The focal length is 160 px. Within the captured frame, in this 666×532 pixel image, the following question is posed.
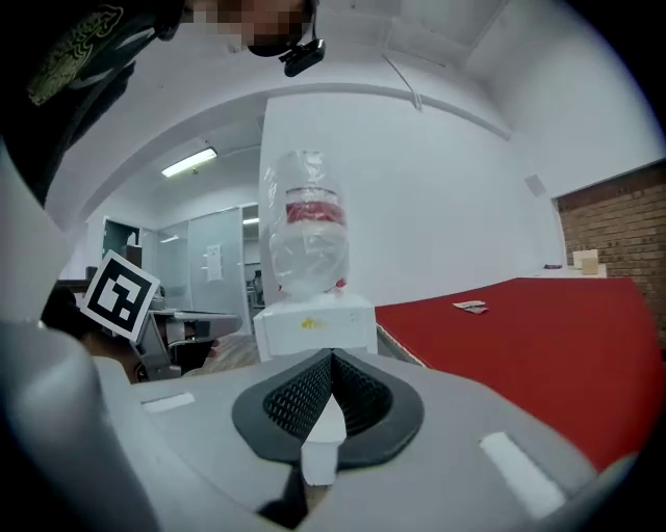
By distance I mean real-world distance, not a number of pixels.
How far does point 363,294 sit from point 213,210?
3.06m

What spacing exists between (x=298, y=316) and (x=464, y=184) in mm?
1131

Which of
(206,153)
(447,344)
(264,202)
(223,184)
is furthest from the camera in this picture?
(223,184)

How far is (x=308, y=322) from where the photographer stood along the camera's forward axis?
338mm

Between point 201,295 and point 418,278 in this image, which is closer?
point 418,278

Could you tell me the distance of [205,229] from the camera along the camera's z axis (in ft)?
7.77

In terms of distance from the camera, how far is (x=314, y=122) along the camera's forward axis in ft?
2.26

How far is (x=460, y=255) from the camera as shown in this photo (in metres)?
0.71

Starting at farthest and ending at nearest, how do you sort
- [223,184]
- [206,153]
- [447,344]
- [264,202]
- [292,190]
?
[223,184] > [206,153] > [264,202] > [292,190] > [447,344]

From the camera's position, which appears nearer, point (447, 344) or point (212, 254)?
point (447, 344)

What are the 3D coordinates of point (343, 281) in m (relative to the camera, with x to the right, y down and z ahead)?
(0.027, 0.039, 0.448)

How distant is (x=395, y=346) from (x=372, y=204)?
60.2 cm

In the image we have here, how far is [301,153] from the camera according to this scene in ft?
1.31

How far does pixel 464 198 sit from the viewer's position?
720 millimetres

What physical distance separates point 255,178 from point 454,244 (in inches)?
118.56

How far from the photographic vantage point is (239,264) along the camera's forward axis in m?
2.42

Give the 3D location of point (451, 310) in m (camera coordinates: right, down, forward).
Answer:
(0.400, 0.146, 0.459)

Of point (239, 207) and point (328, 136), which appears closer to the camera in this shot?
point (328, 136)

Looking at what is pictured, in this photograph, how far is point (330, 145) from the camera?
68.8 cm

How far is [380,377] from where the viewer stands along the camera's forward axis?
0.07 metres

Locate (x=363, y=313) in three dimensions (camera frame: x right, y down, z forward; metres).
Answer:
(0.067, 0.104, 0.347)

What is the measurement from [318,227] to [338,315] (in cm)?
22.1

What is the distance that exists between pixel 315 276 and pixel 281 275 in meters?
0.11
